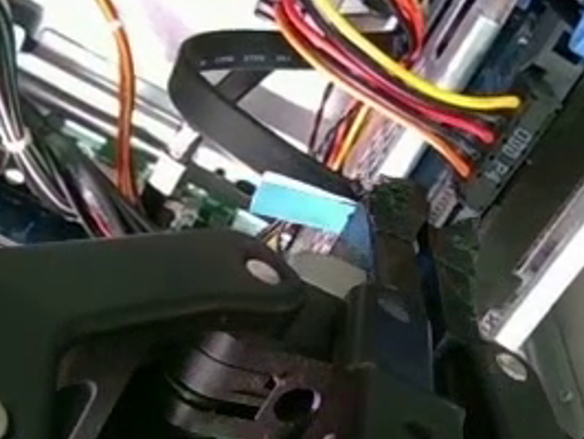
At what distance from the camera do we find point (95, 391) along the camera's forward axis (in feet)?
0.309

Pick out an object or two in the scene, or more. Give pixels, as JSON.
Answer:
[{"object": "flat black cable", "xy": [225, 60]}]

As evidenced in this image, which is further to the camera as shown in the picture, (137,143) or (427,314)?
(137,143)

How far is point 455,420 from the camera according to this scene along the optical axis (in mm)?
94

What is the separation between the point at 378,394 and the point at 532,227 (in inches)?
3.43

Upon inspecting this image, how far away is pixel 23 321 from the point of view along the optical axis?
8.4cm

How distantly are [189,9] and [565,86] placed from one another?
0.182 m

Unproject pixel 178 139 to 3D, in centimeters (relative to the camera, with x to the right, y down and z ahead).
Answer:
(-3.3, -2.3, 26.7)

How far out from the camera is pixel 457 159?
159mm

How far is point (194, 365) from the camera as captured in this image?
0.106 metres

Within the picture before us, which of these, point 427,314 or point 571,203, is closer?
point 427,314

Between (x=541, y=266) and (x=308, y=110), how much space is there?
0.161 meters

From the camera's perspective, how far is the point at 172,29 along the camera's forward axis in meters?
0.315

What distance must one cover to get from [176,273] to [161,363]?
0.012 meters

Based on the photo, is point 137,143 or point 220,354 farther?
point 137,143

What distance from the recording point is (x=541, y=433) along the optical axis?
10.8 centimetres

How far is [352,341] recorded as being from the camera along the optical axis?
10.9 centimetres

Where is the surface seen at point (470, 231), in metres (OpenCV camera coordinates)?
(0.033, 0.002, 0.160)
